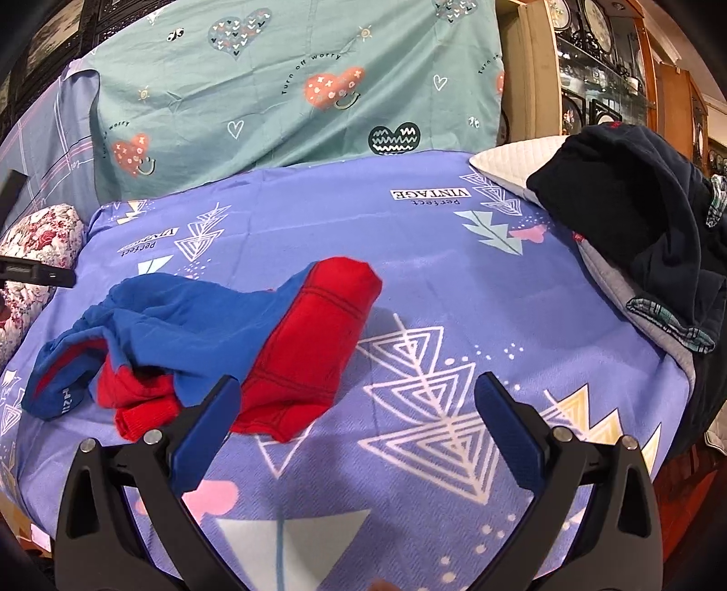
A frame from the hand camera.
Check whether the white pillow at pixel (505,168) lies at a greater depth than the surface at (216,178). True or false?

False

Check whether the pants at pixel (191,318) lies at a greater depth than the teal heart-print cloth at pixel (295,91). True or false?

False

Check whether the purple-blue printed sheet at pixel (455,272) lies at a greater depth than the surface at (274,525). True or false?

True

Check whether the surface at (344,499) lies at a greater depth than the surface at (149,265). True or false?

False

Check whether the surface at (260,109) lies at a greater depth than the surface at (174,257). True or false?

True

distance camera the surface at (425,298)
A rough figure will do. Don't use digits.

Three hundred twenty-three millimetres

